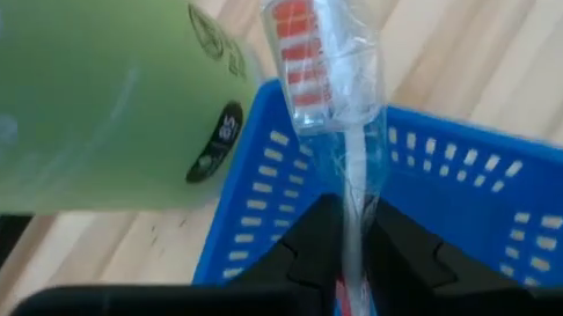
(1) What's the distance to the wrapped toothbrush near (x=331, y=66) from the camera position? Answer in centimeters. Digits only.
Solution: 8.8
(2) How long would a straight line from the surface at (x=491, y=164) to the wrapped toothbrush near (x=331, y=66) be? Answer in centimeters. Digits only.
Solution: 7.5
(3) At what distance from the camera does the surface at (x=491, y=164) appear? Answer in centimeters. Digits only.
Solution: 12.5
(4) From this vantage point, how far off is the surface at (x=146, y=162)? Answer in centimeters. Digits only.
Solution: 13.5
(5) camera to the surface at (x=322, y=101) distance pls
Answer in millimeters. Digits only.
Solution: 91
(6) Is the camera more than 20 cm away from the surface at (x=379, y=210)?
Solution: nope
